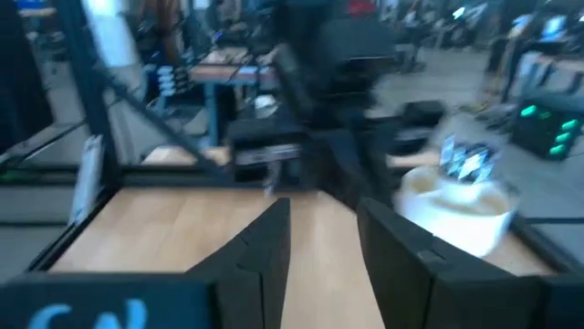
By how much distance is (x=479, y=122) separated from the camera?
11.568 ft

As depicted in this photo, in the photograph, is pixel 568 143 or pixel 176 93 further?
pixel 568 143

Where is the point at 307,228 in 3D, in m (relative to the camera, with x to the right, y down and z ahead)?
(0.027, 0.108, 0.517)

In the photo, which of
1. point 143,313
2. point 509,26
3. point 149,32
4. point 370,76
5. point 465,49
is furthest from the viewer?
point 465,49

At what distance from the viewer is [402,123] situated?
256 millimetres

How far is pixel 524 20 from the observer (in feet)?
10.96

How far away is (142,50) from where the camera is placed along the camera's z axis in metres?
2.10

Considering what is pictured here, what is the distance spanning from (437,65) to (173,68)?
4127mm

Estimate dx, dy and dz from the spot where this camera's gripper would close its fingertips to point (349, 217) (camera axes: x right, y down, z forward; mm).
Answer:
(94, 77, 443)

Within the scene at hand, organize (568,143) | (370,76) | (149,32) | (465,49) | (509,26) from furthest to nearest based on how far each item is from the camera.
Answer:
(465,49) > (509,26) > (568,143) > (149,32) > (370,76)

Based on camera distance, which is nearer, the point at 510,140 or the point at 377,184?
the point at 377,184

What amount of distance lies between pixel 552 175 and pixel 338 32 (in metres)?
3.30

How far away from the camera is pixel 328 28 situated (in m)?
0.21

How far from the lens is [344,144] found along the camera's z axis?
0.23 meters

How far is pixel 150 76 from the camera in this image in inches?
83.64

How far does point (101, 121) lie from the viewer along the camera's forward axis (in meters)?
0.52

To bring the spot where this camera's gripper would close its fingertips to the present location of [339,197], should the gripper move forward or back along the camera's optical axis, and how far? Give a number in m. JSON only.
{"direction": "forward", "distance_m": 0.122}

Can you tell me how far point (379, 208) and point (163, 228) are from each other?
47.2 cm

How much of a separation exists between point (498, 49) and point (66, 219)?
16.289ft

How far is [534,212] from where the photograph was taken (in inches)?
81.63

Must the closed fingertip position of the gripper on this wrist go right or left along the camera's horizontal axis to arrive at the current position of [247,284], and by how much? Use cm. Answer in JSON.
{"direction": "left", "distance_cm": 1.9}

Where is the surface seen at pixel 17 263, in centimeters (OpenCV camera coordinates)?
(-37.0, 13.2, 39.7)

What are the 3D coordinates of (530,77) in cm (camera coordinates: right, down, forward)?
(255.2, -94.7, 315.8)

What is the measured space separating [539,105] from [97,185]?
352.0 centimetres

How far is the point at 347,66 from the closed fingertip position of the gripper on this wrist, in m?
0.13

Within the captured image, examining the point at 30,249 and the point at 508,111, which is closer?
the point at 30,249

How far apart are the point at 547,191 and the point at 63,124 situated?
3996 millimetres
